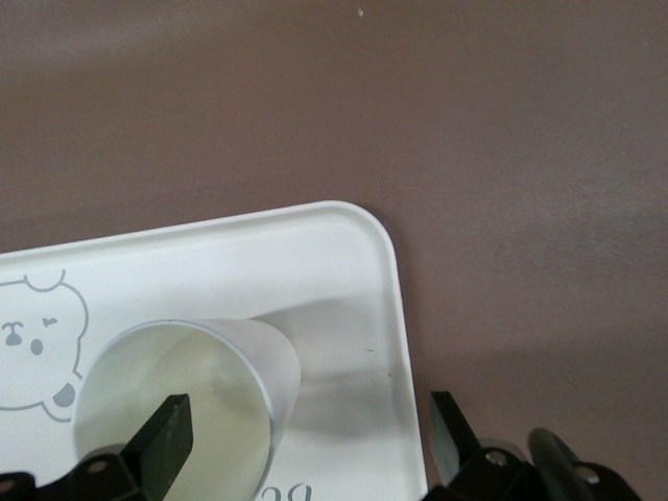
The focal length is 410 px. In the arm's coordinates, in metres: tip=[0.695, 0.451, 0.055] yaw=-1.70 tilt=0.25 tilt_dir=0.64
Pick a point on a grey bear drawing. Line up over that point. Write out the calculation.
Grey bear drawing: pixel (43, 318)
Spot straight below the gripper: (332, 370)
Gap right in the image ~ -0.178 m
Gap up in the image ~ 0.026 m
Image right, in the arm's axes = (cos(yaw), sin(yaw)) = (cos(-1.70), sin(-1.70)) = (-0.129, -0.992)
Image up, in the arm's axes = (-sin(yaw), cos(yaw)) = (0.992, -0.129)
Move = gap right * image right + gap up * image up = -0.178 * (-0.129, -0.992) + 0.026 * (0.992, -0.129) = (0.049, 0.173) m
Goal = tip + move = (0.695, 0.451) + (0.049, 0.173) = (0.744, 0.624) m
Length of the move = sqrt(0.049**2 + 0.173**2) = 0.180 m
Already lined up (within 0.02 m)? 0.180 >= 0.02, so no
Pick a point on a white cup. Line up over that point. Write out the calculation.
White cup: pixel (242, 404)
Spot straight below the gripper: (332, 370)
Gap right in the image ~ -0.051 m
Gap up in the image ~ -0.020 m
Image right, in the arm's axes = (cos(yaw), sin(yaw)) = (cos(-1.70), sin(-1.70)) = (-0.129, -0.992)
Image up, in the arm's axes = (-sin(yaw), cos(yaw)) = (0.992, -0.129)
Move = gap right * image right + gap up * image up = -0.051 * (-0.129, -0.992) + (-0.020) * (0.992, -0.129) = (-0.013, 0.053) m
Goal = tip + move = (0.695, 0.451) + (-0.013, 0.053) = (0.682, 0.504) m
Length of the move = sqrt((-0.013)**2 + 0.053**2) = 0.055 m
Already lined up (within 0.02 m)? 0.055 >= 0.02, so no
